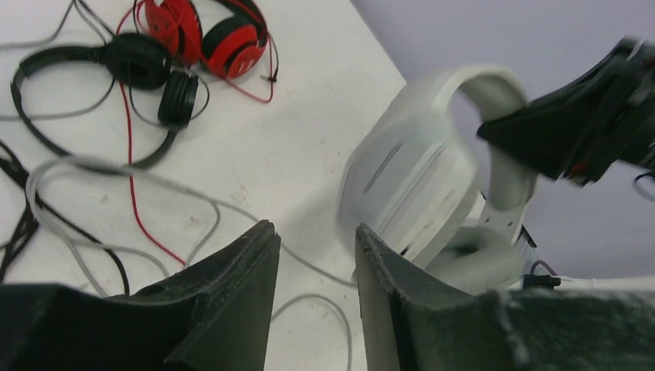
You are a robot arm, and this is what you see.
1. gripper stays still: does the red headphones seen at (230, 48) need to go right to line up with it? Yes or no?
Yes.
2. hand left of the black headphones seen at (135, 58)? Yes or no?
No.
